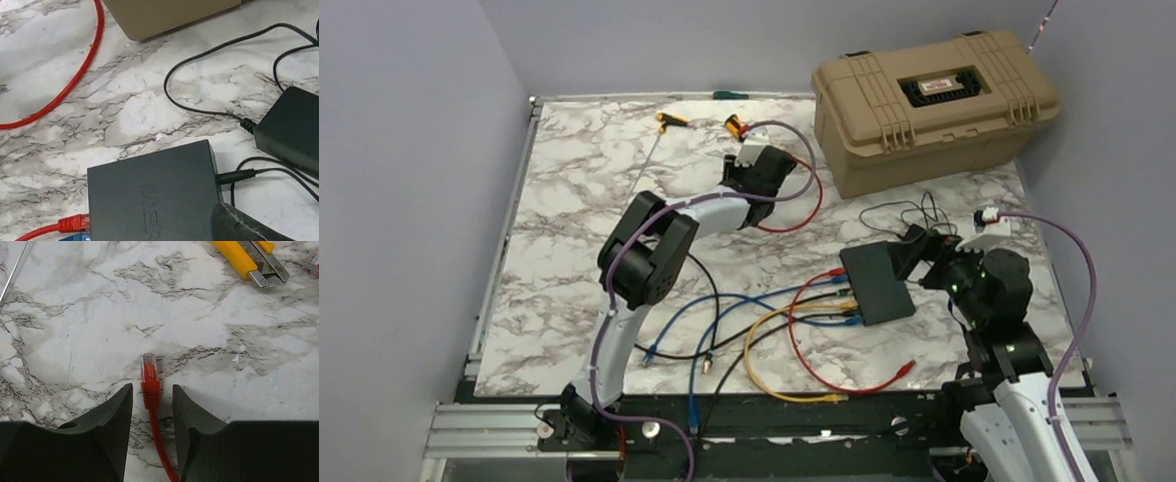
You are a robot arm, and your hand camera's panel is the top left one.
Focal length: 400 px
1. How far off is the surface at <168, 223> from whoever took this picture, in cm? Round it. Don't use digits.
twenty-eight centimetres
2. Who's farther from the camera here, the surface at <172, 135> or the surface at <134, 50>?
the surface at <134, 50>
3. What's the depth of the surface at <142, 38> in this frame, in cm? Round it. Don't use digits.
thirty-nine centimetres
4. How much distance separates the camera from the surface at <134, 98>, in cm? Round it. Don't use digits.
thirty-seven centimetres
